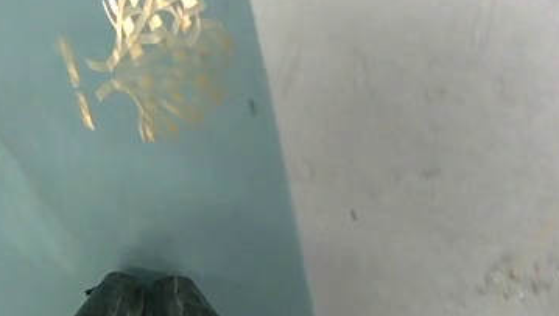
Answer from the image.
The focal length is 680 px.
distance from camera to the surface at (438, 150)? Answer: roughly 147 mm
What's the z-distance of the surface at (36, 204) from the camera? Answer: roughly 144 mm
What's the depth of the surface at (453, 232) in this frame? Answer: roughly 151 mm
What distance separates the surface at (341, 262) from the camera? Answer: roughly 150 mm
